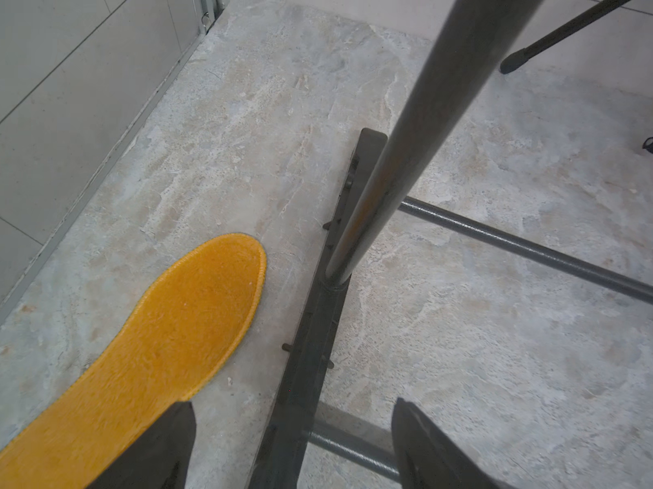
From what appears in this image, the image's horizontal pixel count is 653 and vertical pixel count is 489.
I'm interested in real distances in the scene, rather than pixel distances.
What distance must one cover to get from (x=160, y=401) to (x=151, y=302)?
0.210 feet

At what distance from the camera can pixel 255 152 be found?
10.32 inches

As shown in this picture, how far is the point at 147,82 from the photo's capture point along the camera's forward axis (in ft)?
0.905

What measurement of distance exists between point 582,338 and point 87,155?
1.495 ft

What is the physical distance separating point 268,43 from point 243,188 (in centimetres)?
20.2

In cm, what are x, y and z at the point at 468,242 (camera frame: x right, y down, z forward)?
(12.4, -0.1, 26.1)

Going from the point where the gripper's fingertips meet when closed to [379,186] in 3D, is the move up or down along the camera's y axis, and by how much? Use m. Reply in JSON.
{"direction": "up", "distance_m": 0.074}

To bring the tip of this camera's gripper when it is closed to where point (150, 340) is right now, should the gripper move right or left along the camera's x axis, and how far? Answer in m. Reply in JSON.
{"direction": "left", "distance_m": 0.112}

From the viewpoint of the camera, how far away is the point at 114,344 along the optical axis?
17.0 cm

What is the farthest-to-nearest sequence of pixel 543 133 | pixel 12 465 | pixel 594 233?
pixel 543 133, pixel 594 233, pixel 12 465

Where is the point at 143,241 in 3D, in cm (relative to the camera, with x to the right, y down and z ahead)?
(-15.0, -0.3, 20.6)

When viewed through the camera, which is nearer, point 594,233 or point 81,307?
point 81,307

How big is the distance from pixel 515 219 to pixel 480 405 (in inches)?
6.49

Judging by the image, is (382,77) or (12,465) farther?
(382,77)

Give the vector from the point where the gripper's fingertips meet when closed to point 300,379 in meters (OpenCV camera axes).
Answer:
(-0.006, 0.026, 0.077)

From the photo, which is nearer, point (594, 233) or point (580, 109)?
point (594, 233)

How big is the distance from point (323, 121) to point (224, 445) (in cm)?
28.0

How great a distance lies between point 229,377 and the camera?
179 millimetres

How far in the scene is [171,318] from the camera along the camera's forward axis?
0.184 metres

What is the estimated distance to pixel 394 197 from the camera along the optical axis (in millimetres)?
105

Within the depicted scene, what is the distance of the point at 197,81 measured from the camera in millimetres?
290

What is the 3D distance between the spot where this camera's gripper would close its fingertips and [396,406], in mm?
35

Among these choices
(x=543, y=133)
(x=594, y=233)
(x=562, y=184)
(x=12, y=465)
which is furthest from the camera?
(x=543, y=133)

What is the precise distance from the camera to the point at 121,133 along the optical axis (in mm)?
265

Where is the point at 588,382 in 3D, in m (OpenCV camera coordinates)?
(0.195, 0.098, 0.227)

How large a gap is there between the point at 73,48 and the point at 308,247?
242 millimetres

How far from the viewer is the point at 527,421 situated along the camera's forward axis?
8.10 inches
